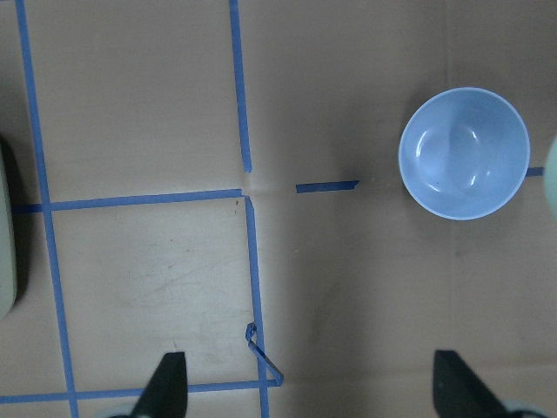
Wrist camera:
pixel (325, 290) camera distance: 48.7 cm
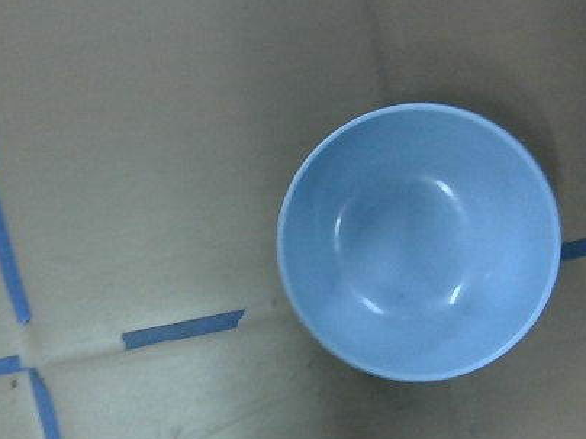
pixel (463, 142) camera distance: 35.8 cm
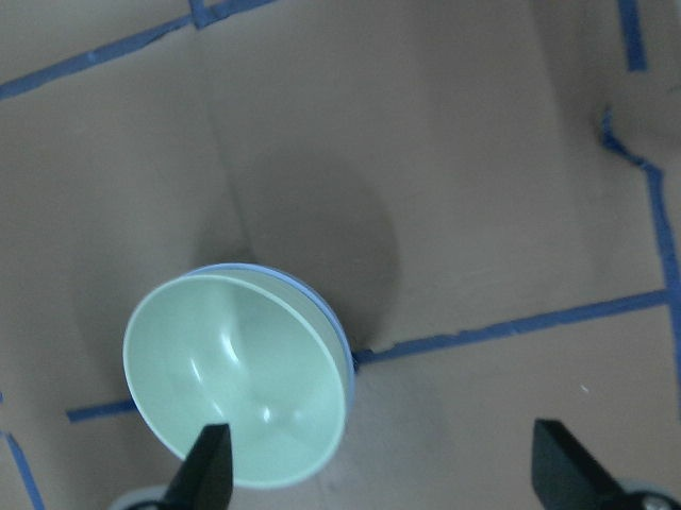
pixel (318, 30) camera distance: 29.5 cm
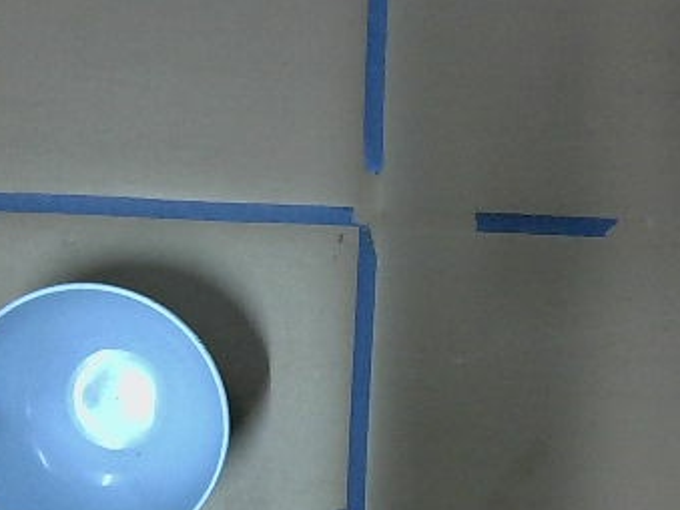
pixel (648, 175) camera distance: 48.1 cm
